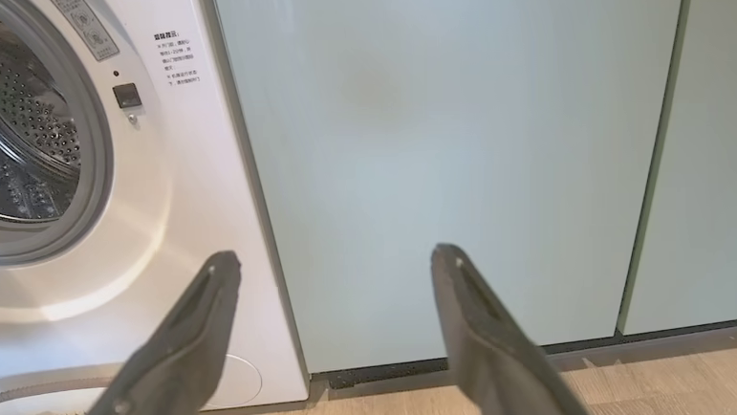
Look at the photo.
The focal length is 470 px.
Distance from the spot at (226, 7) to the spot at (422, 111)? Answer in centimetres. About 20.0cm.
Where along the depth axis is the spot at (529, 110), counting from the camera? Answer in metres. About 0.466m.
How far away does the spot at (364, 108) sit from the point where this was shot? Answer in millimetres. About 444mm.
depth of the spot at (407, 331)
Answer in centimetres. About 60.0cm.
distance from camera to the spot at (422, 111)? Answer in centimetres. About 45.2cm.
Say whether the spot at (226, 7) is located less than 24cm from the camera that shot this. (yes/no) No.
